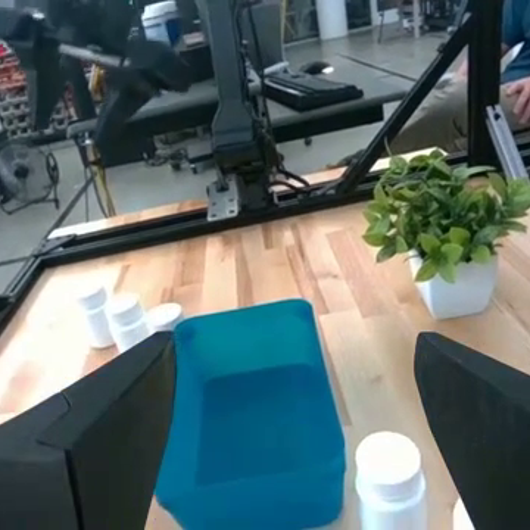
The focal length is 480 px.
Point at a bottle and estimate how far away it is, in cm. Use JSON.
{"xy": [389, 476], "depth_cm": 25.4}
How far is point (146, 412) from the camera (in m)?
0.08
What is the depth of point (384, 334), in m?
0.47
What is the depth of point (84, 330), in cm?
58.2
